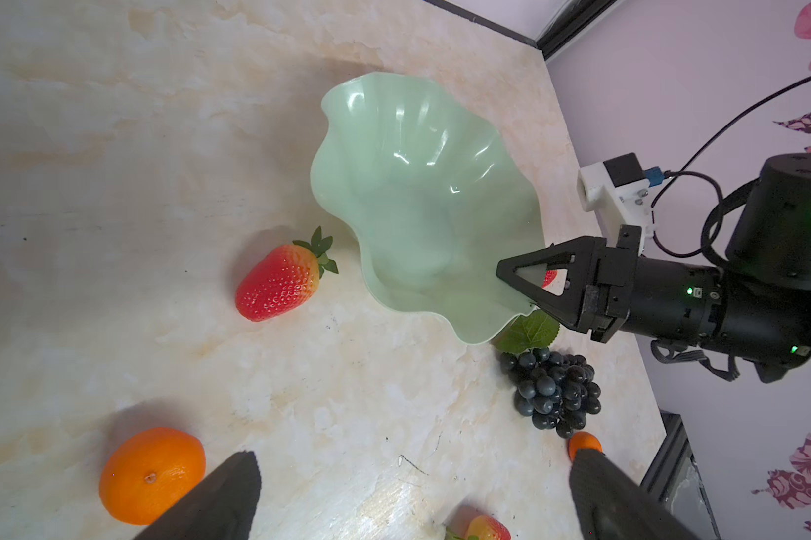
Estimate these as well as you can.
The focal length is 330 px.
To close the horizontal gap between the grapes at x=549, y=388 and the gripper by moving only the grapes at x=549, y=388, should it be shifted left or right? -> Left.
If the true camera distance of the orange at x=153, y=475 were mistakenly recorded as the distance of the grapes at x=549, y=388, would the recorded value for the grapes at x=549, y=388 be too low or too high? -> Too low.
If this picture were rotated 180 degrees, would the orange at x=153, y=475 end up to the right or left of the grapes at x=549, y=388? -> Right.
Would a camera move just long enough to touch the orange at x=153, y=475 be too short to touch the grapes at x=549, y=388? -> Yes.
